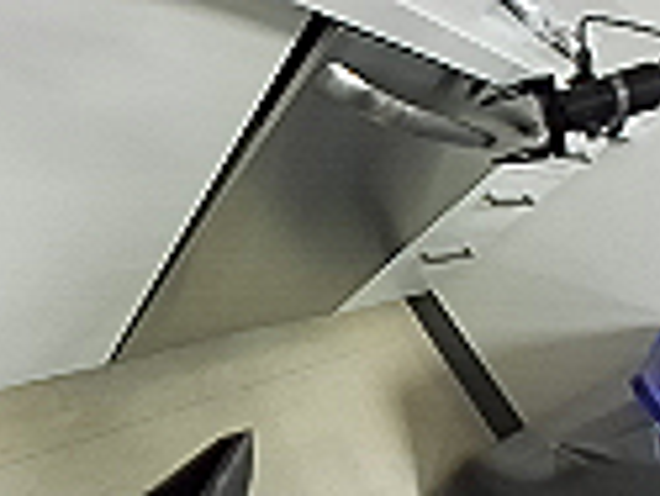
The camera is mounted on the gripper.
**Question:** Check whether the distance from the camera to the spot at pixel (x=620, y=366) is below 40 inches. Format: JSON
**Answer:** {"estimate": false}

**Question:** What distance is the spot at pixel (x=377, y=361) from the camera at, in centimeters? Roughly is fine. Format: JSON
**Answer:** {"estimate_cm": 147}

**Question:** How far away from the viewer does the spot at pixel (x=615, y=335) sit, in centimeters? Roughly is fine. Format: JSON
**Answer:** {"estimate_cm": 130}

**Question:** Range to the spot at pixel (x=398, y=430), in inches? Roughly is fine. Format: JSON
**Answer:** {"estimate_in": 53}

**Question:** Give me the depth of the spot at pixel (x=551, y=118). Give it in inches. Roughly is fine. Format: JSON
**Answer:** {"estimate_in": 27}

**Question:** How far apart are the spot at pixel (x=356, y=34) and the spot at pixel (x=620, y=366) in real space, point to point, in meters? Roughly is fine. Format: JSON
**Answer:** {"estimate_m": 1.23}

